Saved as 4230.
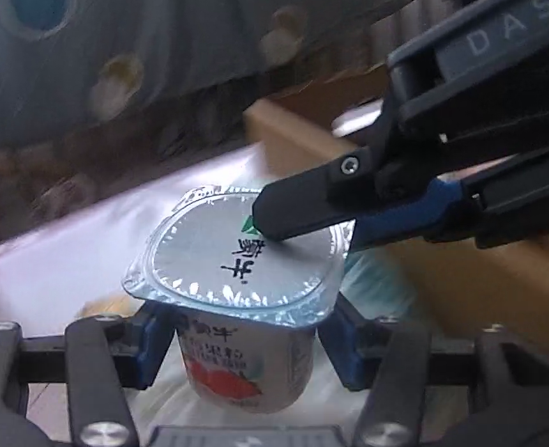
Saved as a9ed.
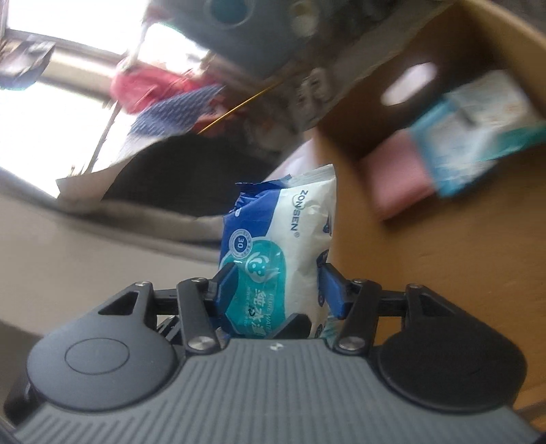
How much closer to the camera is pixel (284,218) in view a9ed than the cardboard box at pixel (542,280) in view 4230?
67 mm
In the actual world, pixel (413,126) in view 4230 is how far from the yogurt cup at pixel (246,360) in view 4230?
76 mm
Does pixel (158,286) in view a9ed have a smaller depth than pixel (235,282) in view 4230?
no
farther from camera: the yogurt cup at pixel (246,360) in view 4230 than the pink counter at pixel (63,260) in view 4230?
no
